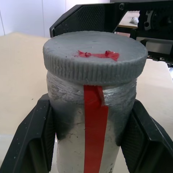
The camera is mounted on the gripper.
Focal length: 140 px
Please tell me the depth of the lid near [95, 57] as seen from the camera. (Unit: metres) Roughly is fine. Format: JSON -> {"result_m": 0.06}
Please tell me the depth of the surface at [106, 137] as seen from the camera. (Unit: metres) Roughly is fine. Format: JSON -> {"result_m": 0.07}
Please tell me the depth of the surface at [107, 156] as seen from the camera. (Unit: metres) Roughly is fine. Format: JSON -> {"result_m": 0.08}
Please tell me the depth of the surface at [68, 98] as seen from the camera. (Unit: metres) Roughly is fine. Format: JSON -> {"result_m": 0.06}
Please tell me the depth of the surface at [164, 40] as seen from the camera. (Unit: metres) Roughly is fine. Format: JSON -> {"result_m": 0.11}
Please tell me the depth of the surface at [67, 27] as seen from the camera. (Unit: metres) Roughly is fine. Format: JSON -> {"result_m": 0.09}
